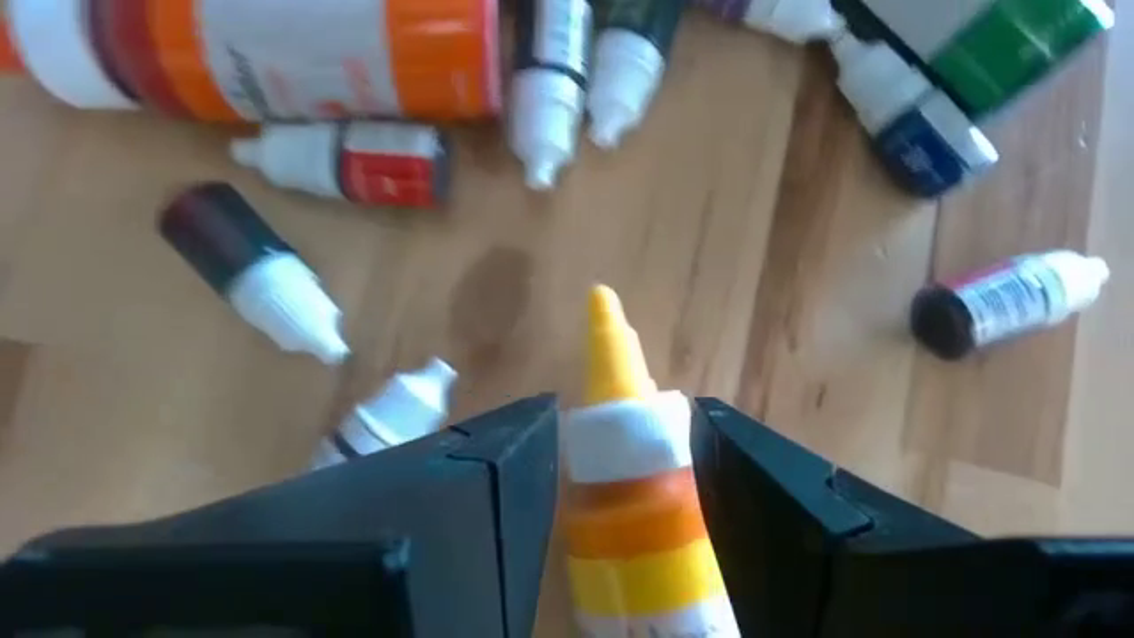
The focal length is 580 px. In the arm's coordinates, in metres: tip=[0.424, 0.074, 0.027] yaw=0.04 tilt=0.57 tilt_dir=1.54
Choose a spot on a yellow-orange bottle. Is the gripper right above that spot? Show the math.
Yellow-orange bottle: at (619, 488)
Going straight down, the gripper lands at: (631, 416)
Error right in the image ≈ -0.003 m
Error up in the image ≈ -0.014 m
Image right, in the arm's axes = (cos(yaw), sin(yaw)) = (cos(0.04), sin(0.04)) = (0.999, 0.040)
Image up, in the arm's axes = (-sin(yaw), cos(yaw)) = (-0.040, 0.999)
Move = error right × image right + error up × image up = -0.003 × (0.999, 0.040) + (-0.014) × (-0.040, 0.999) = (-0.002, -0.014) m
New position = tip + move = (0.424, 0.074) + (-0.002, -0.014) = (0.422, 0.060) m
Distance to move = √((-0.002)² + (-0.014)²) = 0.014 m
Lined up (within 0.02 m)? 0.014 < 0.02, so yes
